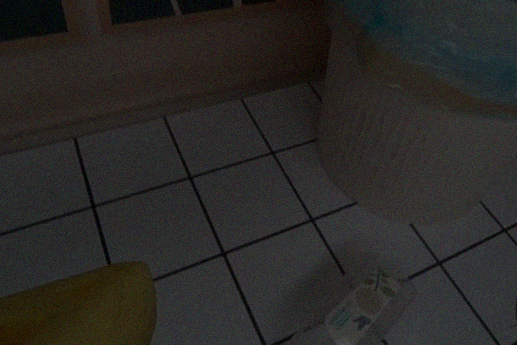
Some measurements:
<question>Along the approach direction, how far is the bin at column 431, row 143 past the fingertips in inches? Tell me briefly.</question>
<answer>12.3in forward.</answer>
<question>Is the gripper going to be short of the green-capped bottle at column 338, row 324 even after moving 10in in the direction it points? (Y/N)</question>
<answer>N.</answer>
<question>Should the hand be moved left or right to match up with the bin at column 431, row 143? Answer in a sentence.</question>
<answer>Pretty sure it's right.</answer>
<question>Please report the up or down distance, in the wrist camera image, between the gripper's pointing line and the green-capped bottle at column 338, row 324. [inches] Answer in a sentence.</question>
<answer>That's 10.3in down, gripper frame.</answer>
